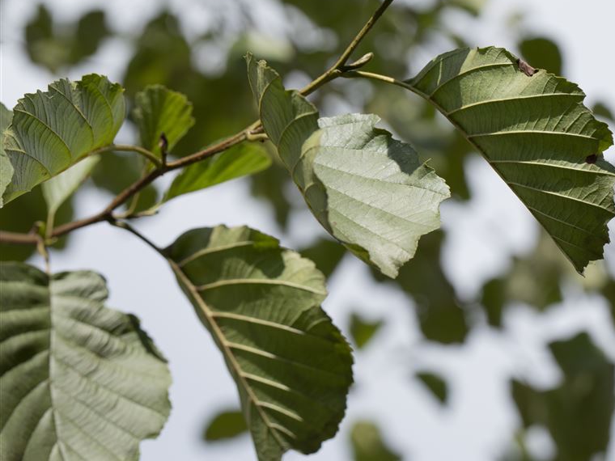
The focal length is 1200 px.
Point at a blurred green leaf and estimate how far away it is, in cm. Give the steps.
Location: (220, 169)
Endpoints: (163, 197), (266, 152)
Span in the image = √((266 − 163)² + (197 − 152)²) = 112 px
Real span ≈ 3.4 cm
Depth = focal length × real span / span in the image = 1200 × 3.4 / 112 = 36.4 cm
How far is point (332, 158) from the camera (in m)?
0.295
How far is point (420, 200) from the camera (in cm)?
29.1
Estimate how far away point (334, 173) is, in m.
0.294
